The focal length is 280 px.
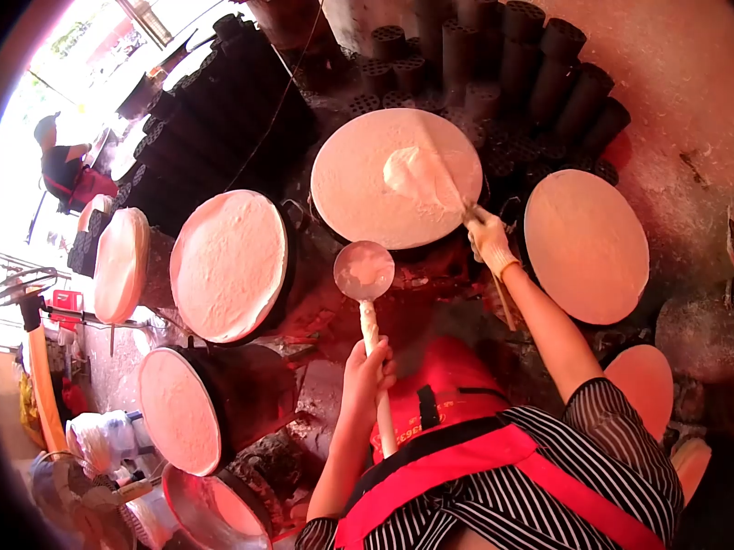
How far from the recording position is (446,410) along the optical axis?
0.417 metres

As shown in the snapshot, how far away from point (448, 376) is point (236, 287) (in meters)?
0.512

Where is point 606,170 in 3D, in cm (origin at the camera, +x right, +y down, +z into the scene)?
(74.2, -34.5, 60.5)

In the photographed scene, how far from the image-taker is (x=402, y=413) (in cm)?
48.3

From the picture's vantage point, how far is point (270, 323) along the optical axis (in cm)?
60.8

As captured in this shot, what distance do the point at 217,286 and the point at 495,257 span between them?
60.3cm

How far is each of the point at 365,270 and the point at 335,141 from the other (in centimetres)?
36.8

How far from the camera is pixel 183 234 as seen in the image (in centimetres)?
67.8

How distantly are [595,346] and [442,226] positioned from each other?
561 millimetres

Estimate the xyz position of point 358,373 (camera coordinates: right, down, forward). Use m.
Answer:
(-0.013, 0.125, 0.347)

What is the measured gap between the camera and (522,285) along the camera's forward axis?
0.393m

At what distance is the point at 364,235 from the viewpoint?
1.842 ft

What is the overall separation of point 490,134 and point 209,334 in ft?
2.992

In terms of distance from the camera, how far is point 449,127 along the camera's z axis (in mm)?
587

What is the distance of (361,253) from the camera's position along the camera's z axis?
0.465 metres

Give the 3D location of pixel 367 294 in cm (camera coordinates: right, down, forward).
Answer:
(0.1, 3.3, 46.7)

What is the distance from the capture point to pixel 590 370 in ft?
0.905

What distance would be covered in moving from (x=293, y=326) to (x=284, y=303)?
0.175 metres
